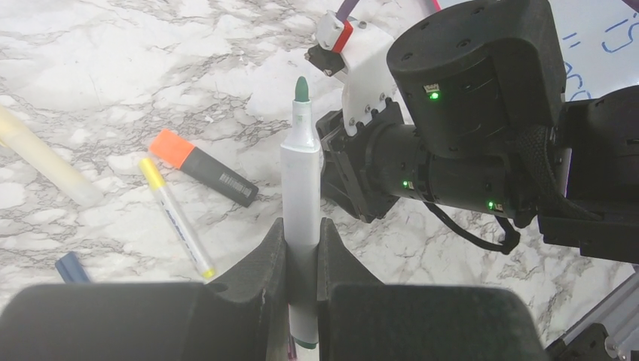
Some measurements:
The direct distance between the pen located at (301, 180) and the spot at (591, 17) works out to 21 inches.
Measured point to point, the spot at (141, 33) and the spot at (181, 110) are 4 inches apart.
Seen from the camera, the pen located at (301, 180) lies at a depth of 4 inches.
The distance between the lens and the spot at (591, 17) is 17 inches.
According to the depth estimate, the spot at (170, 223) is 12 inches from the camera.
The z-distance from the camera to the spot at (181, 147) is 12 inches.
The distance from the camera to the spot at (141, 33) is 13 inches.
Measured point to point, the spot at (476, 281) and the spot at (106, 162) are 17 inches apart.
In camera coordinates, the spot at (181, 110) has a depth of 13 inches.
